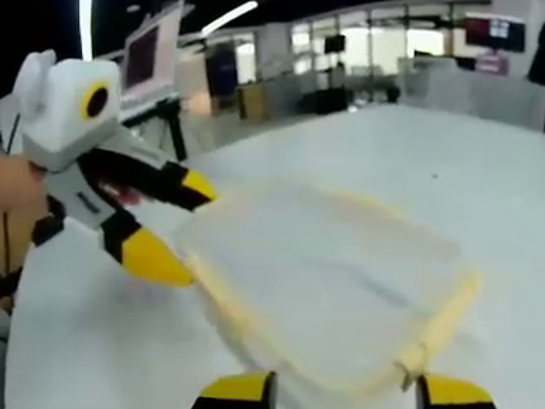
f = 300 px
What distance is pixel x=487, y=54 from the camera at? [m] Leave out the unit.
2.26
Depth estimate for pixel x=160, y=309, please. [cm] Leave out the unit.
24
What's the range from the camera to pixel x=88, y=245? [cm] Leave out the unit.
39
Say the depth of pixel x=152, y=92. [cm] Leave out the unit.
72
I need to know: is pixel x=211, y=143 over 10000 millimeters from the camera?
no
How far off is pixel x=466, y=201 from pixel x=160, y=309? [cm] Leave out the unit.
35
